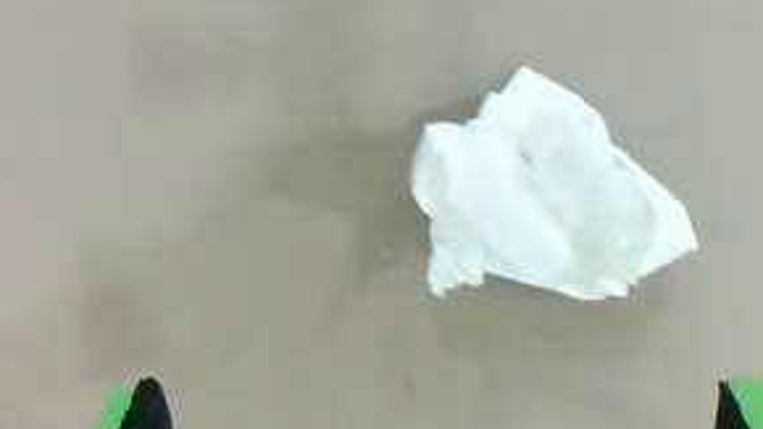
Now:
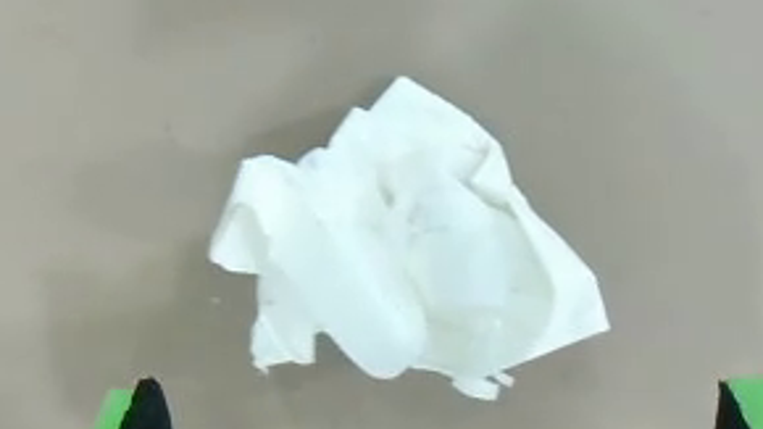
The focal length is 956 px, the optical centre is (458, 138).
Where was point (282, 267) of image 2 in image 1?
[457, 205]
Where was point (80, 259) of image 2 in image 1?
[270, 229]
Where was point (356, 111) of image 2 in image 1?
[491, 94]
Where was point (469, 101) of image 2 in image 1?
[573, 86]
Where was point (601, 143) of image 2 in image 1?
[673, 113]
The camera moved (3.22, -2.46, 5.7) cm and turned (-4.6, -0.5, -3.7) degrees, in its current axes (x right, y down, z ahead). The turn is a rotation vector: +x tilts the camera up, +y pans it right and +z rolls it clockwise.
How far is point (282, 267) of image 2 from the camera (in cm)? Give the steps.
In image 1: (457, 205)
Lens distortion: small
Without the rotation = (457, 205) rotated by (4.6, 0.5, 3.7) degrees = (463, 128)
Disparity in x = 463 - 282 = 181 px
Pixels from centre = 463 - 458 = 5 px
Depth = (focal length × move right - pixels from centre × move ahead) / disparity = (956 × 3.22 - 5 × 5.7) / 181 = (3078.32 - 28.5) / 181 = 3049.82 / 181 = 16.8 cm
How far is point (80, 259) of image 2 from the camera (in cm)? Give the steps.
In image 1: (270, 229)
Lens distortion: too large to triangulate
Depth by eye ≈ 19.2 cm
